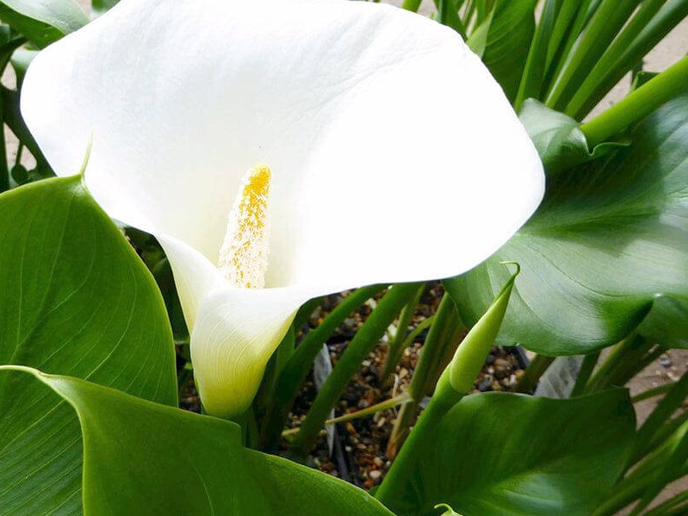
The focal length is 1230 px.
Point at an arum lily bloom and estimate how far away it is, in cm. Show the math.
Pixel: (280, 155)
Edges: (21, 108), (538, 198)
Size in pixels = √((538 − 21)² + (198 − 108)²) = 525 px
True size ≈ 13.2 cm
Depth = focal length × true size / size in pixels = 1230 × 13.2 / 525 = 30.9 cm
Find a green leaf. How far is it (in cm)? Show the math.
Pixel: (520, 464)
Edges: (386, 500), (631, 438)
Size in pixels = √((631 − 386)² + (500 − 438)²) = 253 px
True size ≈ 7.9 cm
Depth = focal length × true size / size in pixels = 1230 × 7.9 / 253 = 38.4 cm
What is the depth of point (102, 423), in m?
0.25
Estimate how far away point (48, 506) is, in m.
0.28
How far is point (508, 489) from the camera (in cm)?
38.8
